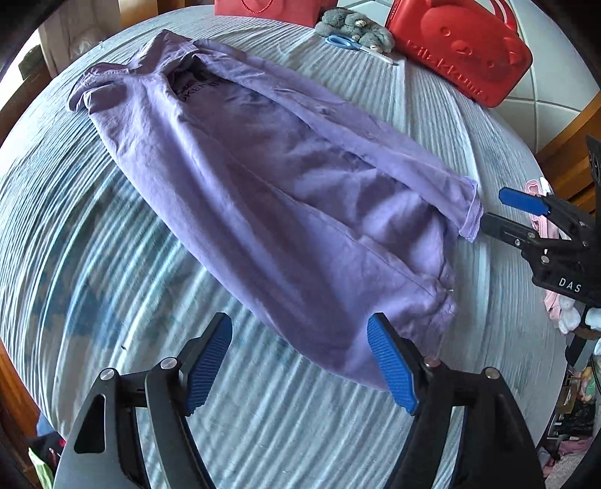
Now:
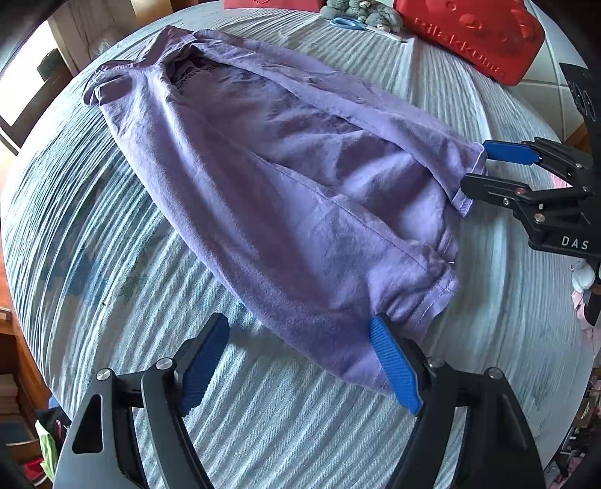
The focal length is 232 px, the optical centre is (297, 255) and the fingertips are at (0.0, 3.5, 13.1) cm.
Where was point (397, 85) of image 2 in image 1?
[395, 116]
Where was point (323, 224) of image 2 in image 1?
[353, 265]
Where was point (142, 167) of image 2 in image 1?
[158, 197]
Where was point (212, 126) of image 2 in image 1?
[233, 157]
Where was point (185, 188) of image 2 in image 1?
[217, 226]
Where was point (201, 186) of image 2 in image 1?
[233, 225]
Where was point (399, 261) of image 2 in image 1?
[413, 292]
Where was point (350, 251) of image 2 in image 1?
[375, 287]
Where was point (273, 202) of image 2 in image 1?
[306, 243]
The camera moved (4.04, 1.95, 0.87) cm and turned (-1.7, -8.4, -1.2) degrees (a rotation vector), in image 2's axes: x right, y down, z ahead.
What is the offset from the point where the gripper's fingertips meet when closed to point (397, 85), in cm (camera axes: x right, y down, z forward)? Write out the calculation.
Match in image 1: (395, 116)
Lens distortion: too large to triangulate
Estimated depth ≈ 18.4 cm
Right of the camera ≈ 10.8 cm
Down from the camera ≈ -18.4 cm
From the fingertips = (right, down, depth) - fingertips = (10.8, -18.4, 18.4) - (0.0, 3.5, 13.1) = (10.8, -21.9, 5.3) cm
Between the fingers? no
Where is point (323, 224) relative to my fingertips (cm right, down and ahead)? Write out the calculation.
Match in image 1: (353, 265)
Lens distortion: small
With the camera's turn undone = (353, 265) rotated by (1.7, 8.4, 1.2) degrees = (390, 260)
Shift in x = 390 - 323 = 67 px
Pixels from centre = 390 - 297 = 93 px
Depth = (focal length · move right - pixels from centre · move ahead) / shift = (232 · 4.04 - 93 · 0.87) / 67 = (937.28 - 80.91) / 67 = 856.37 / 67 = 12.8 cm
Right of the camera = (x - centre x) · depth / focal length = (323 - 297) · 12.8 / 232 = 1.4 cm
Down from the camera = (y - centre y) · depth / focal length = (224 - 255) · 12.8 / 232 = -1.7 cm
From the fingertips = (right, down, depth) - fingertips = (1.4, -1.7, 12.8) - (0.0, 3.5, 13.1) = (1.4, -5.2, -0.3) cm
Between the fingers? no
